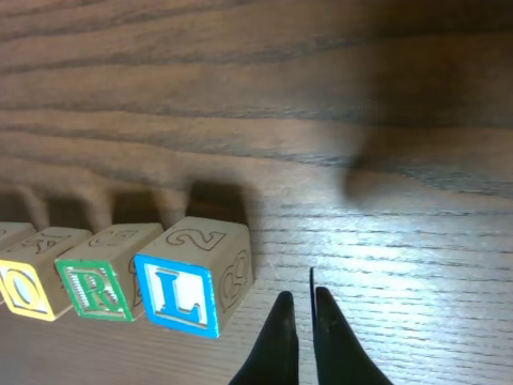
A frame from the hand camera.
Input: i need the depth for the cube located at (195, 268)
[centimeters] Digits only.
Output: 11.1
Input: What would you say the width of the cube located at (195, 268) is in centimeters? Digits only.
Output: 4.3
